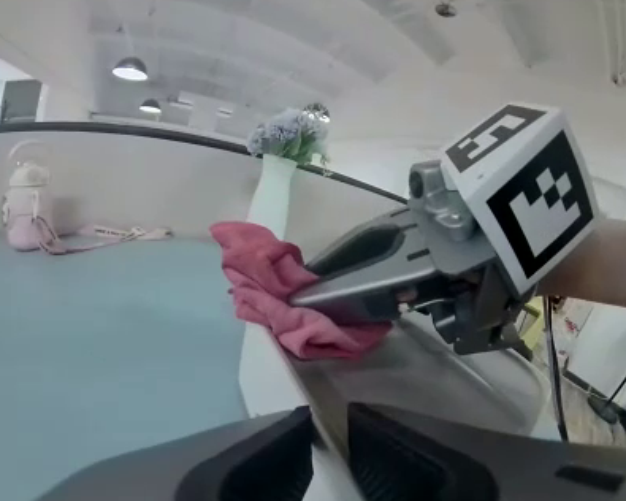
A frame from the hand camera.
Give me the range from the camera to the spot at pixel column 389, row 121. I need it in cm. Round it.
That's 371 centimeters.
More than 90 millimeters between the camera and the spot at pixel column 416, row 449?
No
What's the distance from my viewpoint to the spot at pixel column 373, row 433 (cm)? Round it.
Approximately 7 centimeters.
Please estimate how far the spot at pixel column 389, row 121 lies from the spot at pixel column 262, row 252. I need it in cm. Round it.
Roughly 437 centimeters in a straight line.
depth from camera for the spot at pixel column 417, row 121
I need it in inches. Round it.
Around 130 inches.
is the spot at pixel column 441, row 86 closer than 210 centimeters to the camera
No
